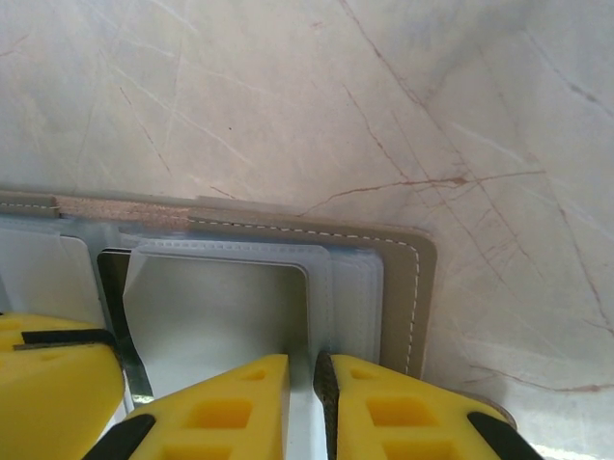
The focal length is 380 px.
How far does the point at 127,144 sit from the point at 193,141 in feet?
0.06

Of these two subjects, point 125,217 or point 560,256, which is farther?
point 125,217

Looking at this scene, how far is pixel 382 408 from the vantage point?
7.0cm

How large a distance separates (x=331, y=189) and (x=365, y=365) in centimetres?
3.8

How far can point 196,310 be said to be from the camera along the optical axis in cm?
9.3

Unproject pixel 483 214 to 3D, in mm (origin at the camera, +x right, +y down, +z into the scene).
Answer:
(35, -3, 75)

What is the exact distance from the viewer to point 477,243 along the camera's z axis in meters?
0.08

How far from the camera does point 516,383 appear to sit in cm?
8.6

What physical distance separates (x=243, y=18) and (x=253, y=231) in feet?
0.15

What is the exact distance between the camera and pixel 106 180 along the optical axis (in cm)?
10.0

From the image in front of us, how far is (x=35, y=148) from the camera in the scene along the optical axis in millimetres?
104

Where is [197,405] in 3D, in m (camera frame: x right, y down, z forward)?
(-0.020, 0.032, 0.068)

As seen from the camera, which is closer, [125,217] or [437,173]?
[437,173]

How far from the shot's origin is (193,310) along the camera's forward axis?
93 millimetres

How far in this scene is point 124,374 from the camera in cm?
10.6

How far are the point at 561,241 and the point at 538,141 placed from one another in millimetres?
20

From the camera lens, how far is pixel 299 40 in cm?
7.3

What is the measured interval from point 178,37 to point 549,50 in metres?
0.07

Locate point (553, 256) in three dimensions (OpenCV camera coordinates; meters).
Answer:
(0.048, 0.005, 0.074)

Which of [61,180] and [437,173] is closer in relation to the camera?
[437,173]

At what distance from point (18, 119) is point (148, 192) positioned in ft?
0.14
